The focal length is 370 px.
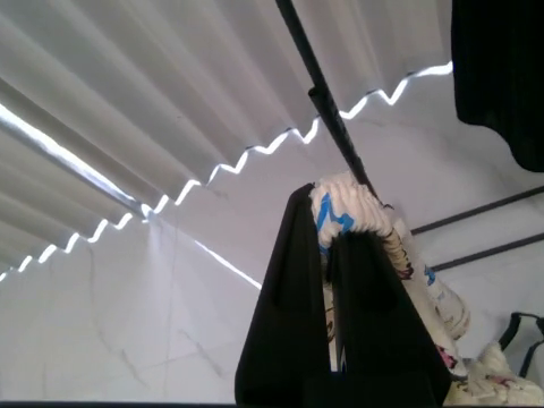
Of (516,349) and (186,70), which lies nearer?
(516,349)

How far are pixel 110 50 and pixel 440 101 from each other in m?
1.182

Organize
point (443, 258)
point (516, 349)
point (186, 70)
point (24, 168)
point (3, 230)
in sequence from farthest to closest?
point (3, 230), point (24, 168), point (186, 70), point (443, 258), point (516, 349)

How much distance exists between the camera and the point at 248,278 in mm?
1395

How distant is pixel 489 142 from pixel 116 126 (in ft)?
4.450

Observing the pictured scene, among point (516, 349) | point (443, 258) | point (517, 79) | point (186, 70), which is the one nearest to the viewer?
point (517, 79)

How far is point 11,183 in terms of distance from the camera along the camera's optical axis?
160.0cm

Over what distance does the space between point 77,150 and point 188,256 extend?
2.021 feet

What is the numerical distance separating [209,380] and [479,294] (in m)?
0.906

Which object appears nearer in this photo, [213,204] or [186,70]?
[186,70]

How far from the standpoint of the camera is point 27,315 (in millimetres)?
1874

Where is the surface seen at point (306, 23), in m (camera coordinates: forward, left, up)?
(1.228, -0.115, 0.603)

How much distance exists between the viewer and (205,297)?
1.442 meters

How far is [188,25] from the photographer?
3.878 feet

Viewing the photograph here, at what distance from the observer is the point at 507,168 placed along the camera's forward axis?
1.142 metres

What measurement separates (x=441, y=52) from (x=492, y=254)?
2.629 feet

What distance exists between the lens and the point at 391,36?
1.312 metres

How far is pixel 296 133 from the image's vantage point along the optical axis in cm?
161.1

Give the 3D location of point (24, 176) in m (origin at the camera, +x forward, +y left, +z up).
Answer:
(1.577, 1.037, 0.116)

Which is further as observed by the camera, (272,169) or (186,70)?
(272,169)

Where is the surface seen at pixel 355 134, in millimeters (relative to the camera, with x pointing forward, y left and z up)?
(1495, -339, 282)

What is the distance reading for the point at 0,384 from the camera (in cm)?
171.4

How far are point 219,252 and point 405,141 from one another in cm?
85.2
